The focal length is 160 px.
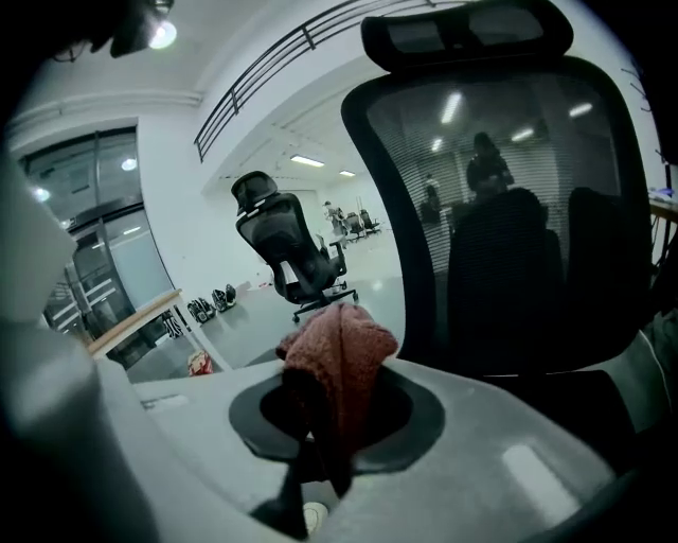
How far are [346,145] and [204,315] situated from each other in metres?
4.790

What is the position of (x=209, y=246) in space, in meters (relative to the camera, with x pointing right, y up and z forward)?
(-2.631, 0.527, 2.682)

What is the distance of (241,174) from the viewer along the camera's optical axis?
3.010 m

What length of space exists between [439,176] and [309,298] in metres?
1.013

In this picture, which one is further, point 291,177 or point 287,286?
point 291,177

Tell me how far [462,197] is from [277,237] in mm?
981

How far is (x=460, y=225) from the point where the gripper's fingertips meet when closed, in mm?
187

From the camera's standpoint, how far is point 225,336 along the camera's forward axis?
1.592 metres

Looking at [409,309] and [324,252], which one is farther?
[324,252]

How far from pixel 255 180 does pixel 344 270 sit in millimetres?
852

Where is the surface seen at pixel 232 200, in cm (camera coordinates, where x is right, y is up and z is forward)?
(-249.5, 166.8, 313.5)

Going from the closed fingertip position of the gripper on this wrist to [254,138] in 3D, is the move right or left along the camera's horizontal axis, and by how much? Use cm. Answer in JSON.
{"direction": "left", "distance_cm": 128.0}

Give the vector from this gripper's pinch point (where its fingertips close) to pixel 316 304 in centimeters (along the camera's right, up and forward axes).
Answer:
(-20.4, -23.4, 129.7)

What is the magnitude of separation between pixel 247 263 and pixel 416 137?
12.895ft

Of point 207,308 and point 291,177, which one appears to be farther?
point 291,177

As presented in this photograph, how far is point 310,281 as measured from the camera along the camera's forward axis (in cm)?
103.5

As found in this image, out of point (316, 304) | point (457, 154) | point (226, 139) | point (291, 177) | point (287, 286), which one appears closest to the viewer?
point (457, 154)

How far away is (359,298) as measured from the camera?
5.170ft

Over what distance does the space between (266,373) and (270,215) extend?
956mm

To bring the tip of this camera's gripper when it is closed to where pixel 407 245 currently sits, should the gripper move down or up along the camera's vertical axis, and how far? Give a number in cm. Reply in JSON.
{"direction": "up", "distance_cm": 8.7}

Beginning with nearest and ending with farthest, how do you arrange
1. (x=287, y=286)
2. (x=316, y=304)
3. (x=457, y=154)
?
(x=457, y=154)
(x=287, y=286)
(x=316, y=304)

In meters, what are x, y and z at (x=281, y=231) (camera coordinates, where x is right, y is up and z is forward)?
(-0.363, 0.254, 0.943)

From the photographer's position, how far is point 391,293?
148.5 centimetres

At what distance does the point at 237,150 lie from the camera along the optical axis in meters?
1.900

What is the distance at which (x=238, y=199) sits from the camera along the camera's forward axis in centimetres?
80.6

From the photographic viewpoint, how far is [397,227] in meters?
0.192

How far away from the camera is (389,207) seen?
19.3cm
